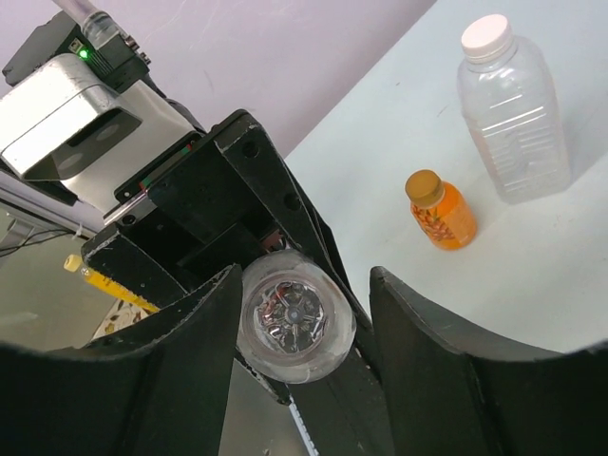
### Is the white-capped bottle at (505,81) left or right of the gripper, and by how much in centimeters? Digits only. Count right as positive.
18

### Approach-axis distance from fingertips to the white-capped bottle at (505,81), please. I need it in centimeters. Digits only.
23

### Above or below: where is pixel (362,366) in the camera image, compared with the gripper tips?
below

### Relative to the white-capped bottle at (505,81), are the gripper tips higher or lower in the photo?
lower

